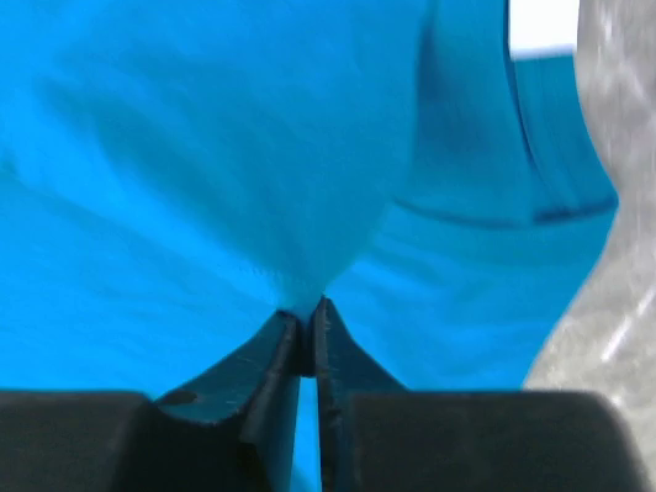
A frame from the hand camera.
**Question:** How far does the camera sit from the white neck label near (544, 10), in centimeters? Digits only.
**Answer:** 18.2

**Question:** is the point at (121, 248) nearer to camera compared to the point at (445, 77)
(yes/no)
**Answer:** no

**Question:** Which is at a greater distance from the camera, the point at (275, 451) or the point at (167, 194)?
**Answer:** point at (167, 194)

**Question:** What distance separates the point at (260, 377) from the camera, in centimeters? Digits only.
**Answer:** 8.4

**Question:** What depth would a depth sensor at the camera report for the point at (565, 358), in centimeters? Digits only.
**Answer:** 24.1

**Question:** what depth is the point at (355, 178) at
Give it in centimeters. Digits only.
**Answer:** 22.0

